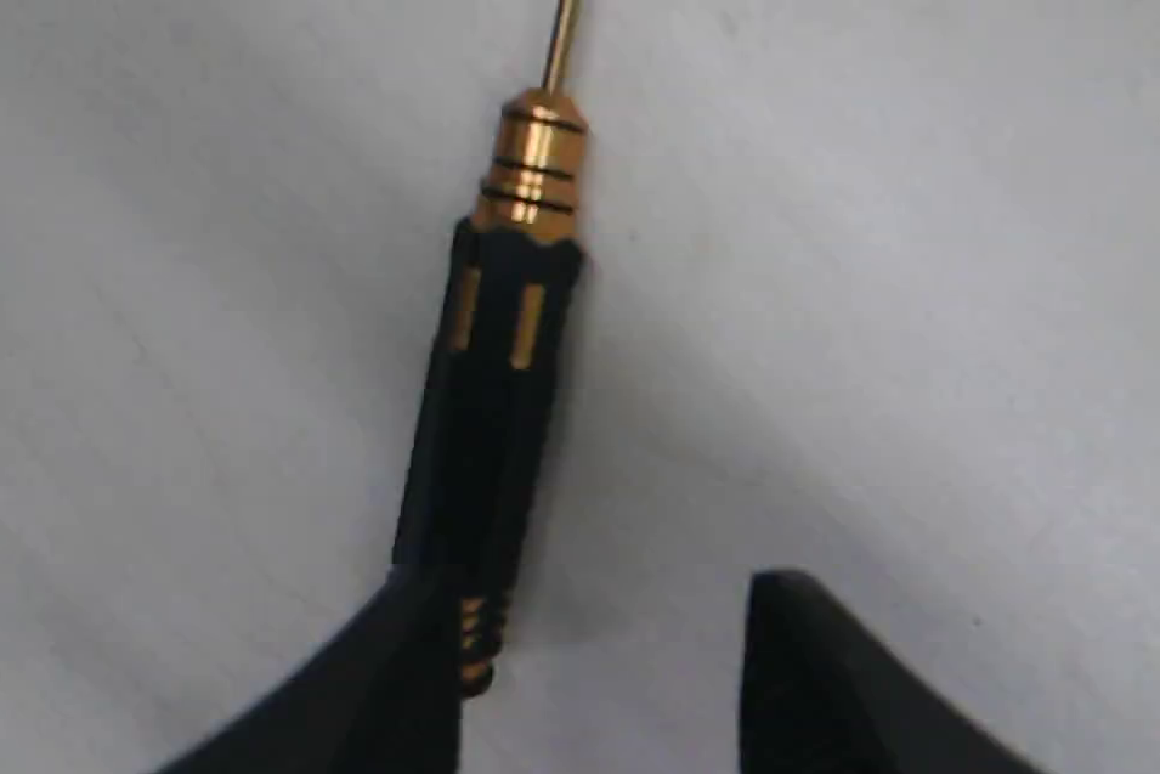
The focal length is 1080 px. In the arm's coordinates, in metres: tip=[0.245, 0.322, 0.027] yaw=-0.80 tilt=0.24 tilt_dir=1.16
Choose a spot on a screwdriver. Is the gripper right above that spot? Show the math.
Screwdriver: pixel (496, 389)
Spot straight below the gripper: (622, 543)
Error right in the picture ≈ -0.017 m
Error up in the picture ≈ 0.025 m
Picture right, in the arm's axes = (cos(yaw), sin(yaw)) = (cos(-0.80), sin(-0.80)) = (0.697, -0.717)
Picture up, in the arm's axes = (-sin(yaw), cos(yaw)) = (0.717, 0.697)
Move = error right × picture right + error up × picture up = -0.017 × (0.697, -0.717) + 0.025 × (0.717, 0.697) = (0.006, 0.030) m
Target = tip + move = (0.245, 0.322) + (0.006, 0.030) = (0.251, 0.352) m
Distance to move = √(0.006² + 0.030²) = 0.031 m
Lined up (within 0.02 m)? 0.031 ≥ 0.02, so no
